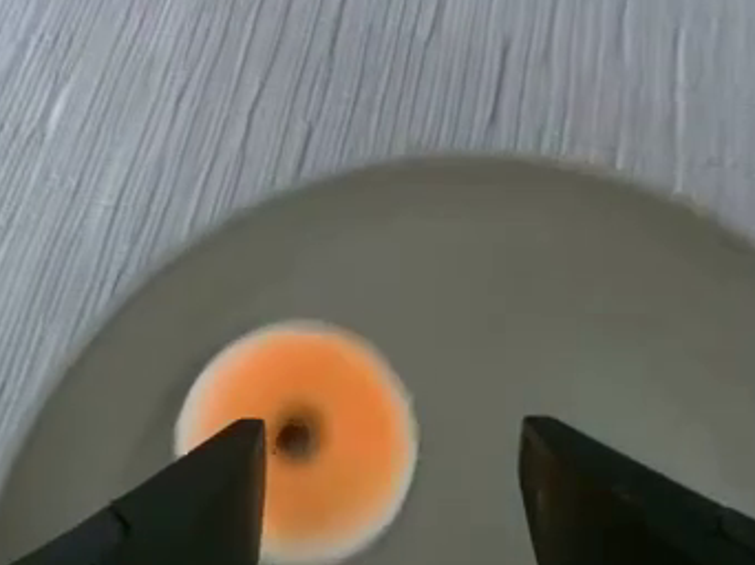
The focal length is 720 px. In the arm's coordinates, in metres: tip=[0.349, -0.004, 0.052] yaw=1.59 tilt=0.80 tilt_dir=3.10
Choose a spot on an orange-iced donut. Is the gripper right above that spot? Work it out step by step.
Orange-iced donut: pixel (294, 438)
Spot straight below the gripper: (374, 505)
Error right in the image ≈ -0.017 m
Error up in the image ≈ 0.014 m
Image right, in the arm's axes = (cos(yaw), sin(yaw)) = (cos(1.59), sin(1.59)) = (-0.019, 1.000)
Image up, in the arm's axes = (-sin(yaw), cos(yaw)) = (-1.000, -0.019)
Move = error right × image right + error up × image up = -0.017 × (-0.019, 1.000) + 0.014 × (-1.000, -0.019) = (-0.014, -0.017) m
New position = tip + move = (0.349, -0.004) + (-0.014, -0.017) = (0.335, -0.021) m
Distance to move = √((-0.014)² + (-0.017)²) = 0.022 m
Lined up (within 0.02 m)? 0.022 ≥ 0.02, so no
